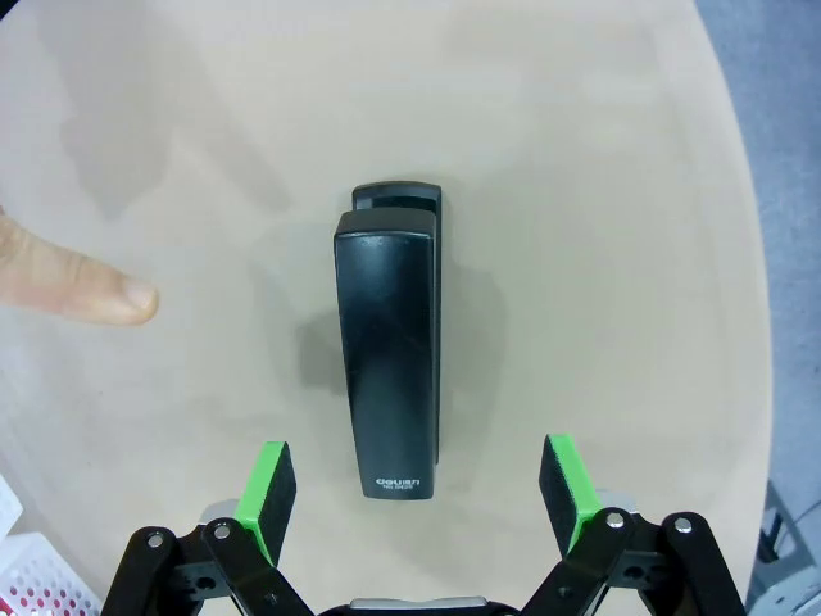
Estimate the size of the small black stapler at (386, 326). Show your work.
Actual size ~ 11.9 cm
Opposite edges: (385, 498), (388, 181)
Apparent size = sqrt((388 - 385)**2 + (498 - 181)**2) = 317 px
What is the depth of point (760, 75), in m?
0.848
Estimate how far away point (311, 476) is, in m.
0.214
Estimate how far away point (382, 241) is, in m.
0.121
